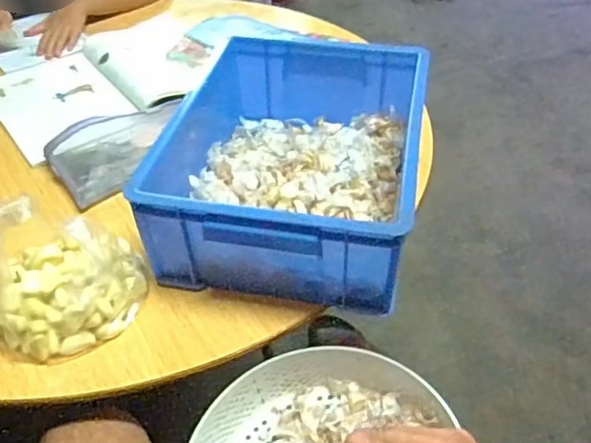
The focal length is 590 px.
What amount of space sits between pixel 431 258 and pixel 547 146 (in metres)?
0.661

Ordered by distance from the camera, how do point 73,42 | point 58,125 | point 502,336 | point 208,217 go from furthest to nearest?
point 502,336
point 73,42
point 58,125
point 208,217

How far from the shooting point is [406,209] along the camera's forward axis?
0.520m

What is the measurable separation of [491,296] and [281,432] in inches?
33.80

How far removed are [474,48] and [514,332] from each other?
4.876ft

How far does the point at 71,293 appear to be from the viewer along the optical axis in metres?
0.563

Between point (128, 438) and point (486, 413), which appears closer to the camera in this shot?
point (128, 438)

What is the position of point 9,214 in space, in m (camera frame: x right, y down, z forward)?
(-0.256, -0.006, 0.528)

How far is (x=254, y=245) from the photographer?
0.558 metres

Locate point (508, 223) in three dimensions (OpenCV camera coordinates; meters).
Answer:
(0.549, 0.006, 1.499)

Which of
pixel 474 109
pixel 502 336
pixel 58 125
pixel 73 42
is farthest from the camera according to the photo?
pixel 474 109

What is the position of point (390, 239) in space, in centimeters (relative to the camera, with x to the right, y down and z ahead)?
(8.1, 1.5, 50.2)

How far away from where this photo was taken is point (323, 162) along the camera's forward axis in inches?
30.14

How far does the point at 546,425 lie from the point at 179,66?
2.970 ft

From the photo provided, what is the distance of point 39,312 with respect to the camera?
1.863 feet

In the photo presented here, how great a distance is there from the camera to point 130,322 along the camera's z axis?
59.0 centimetres

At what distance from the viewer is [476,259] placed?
4.521ft

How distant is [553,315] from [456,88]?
103.5 centimetres

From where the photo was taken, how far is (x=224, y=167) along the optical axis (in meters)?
0.711

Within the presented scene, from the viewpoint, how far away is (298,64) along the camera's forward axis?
0.791 metres

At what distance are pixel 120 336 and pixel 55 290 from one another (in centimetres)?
7.7

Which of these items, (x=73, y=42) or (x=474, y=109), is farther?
(x=474, y=109)

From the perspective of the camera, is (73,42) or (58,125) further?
(73,42)
